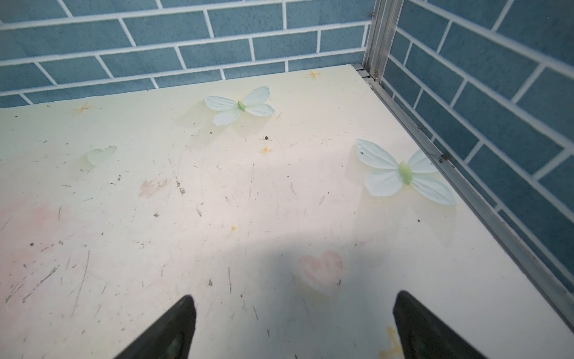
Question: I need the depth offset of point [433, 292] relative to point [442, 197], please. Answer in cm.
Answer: -5.0

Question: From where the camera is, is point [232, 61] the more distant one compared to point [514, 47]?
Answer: yes

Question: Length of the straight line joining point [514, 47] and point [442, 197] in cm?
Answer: 15.7

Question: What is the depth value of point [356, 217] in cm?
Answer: 19.3

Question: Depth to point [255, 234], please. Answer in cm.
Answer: 18.5

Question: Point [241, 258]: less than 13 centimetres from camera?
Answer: no

